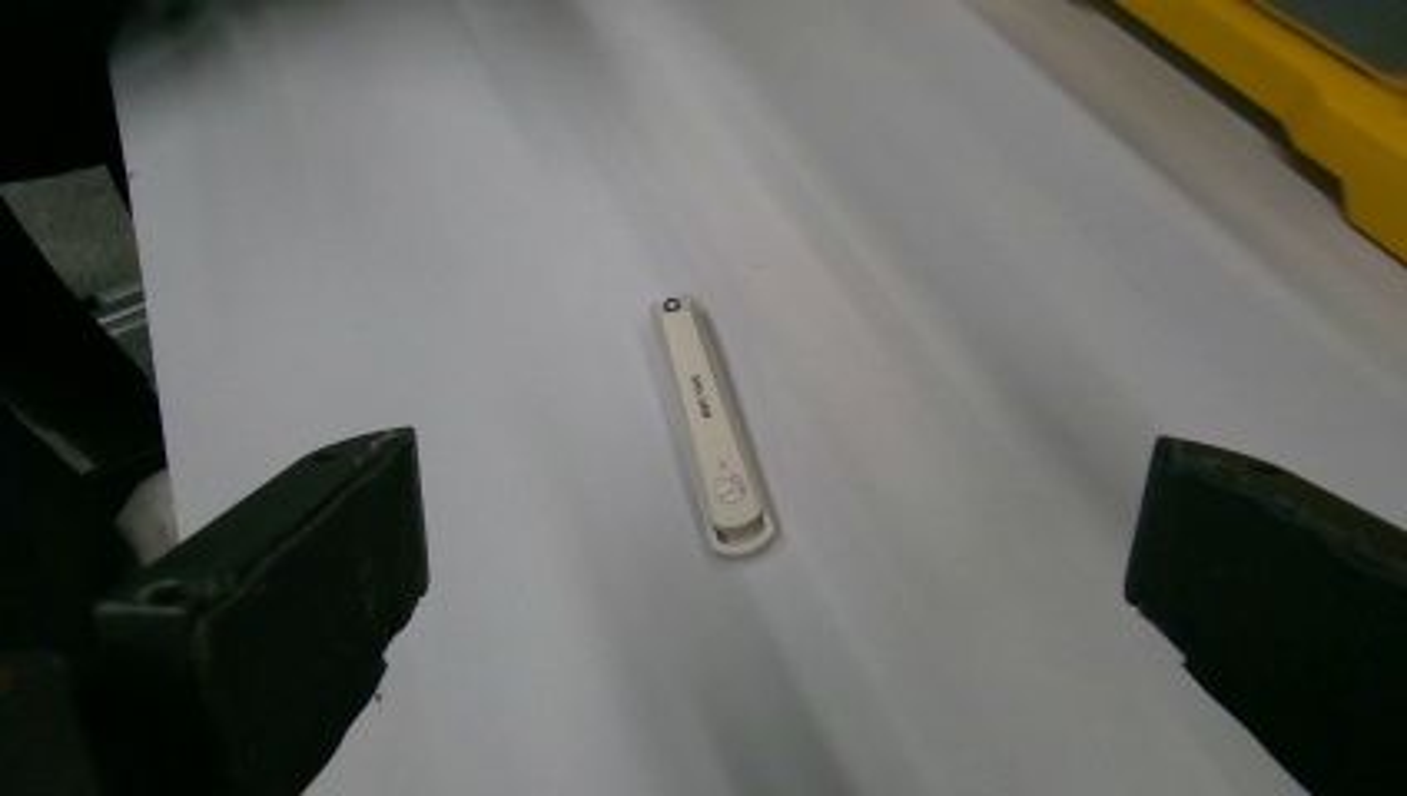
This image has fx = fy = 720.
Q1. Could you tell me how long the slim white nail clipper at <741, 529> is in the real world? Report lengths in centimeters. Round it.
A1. About 7 cm, I think.

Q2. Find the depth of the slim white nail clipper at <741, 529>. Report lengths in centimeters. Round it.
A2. The slim white nail clipper at <741, 529> sits about 17 cm away.

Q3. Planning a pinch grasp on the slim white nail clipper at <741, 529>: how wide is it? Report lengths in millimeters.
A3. 13 mm wide.

